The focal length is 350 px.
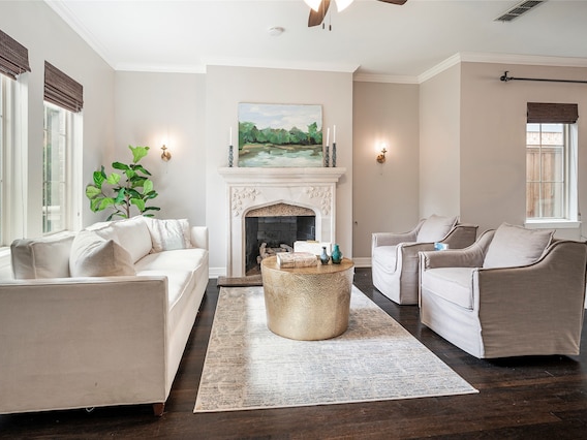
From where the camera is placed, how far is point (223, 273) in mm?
4847

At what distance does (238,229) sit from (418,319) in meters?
2.55

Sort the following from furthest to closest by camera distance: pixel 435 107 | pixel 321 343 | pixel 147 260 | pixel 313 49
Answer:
pixel 435 107 > pixel 313 49 > pixel 147 260 > pixel 321 343

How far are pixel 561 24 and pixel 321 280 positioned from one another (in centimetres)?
394

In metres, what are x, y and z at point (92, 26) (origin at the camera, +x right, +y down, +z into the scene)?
(-2.18, -2.10, 3.70)

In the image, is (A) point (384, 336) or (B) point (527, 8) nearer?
(A) point (384, 336)

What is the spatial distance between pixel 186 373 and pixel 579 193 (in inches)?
224

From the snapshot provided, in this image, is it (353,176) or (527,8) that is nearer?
(527,8)

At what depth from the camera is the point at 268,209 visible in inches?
191

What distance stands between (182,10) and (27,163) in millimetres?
2041

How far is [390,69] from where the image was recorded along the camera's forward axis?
5.18 m

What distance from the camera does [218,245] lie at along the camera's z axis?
4.83 metres

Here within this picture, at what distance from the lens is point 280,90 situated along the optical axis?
4879 millimetres

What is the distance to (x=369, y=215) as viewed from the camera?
553cm

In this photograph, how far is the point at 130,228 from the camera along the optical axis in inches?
130

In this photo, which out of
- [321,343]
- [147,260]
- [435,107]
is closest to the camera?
[321,343]

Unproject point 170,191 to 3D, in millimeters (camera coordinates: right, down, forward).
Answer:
(-1803, -414, 5014)

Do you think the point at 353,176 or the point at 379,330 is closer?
the point at 379,330

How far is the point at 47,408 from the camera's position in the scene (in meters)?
1.70

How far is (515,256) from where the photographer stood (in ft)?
8.87

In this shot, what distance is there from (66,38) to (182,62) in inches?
62.5

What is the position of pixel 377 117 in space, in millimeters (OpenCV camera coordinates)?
(1311, -1607, 5480)

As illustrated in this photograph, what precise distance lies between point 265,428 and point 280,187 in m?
3.41
